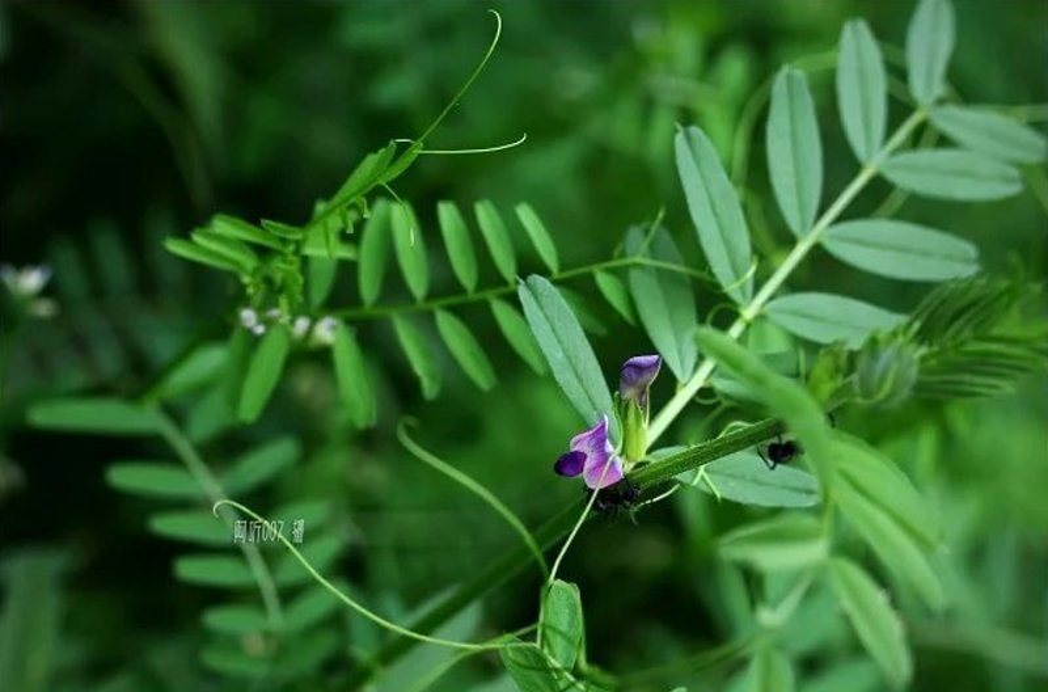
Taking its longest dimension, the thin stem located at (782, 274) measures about six centimetres.
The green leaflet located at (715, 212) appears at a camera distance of thirty-four centimetres.
